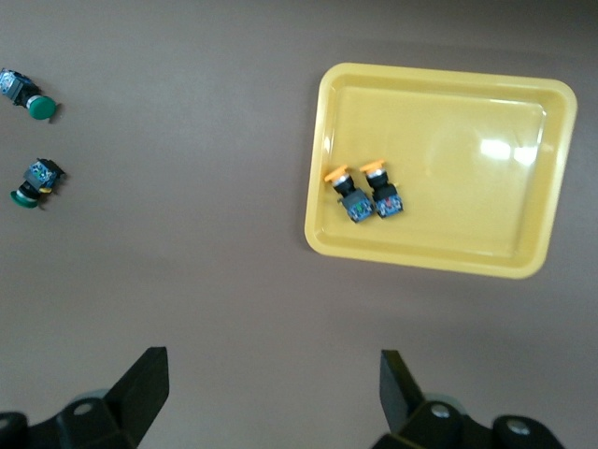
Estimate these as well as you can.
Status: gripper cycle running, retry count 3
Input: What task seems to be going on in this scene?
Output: Sorting small toy figures
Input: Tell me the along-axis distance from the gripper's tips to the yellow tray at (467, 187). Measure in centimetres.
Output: 36.1 cm
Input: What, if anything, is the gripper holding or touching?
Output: The gripper is open and isn't holding anything.
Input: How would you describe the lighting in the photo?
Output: The lighting is fairly dim, with bright reflections on one shiny surface.
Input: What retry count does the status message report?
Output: The status message reports a retry count of 3.
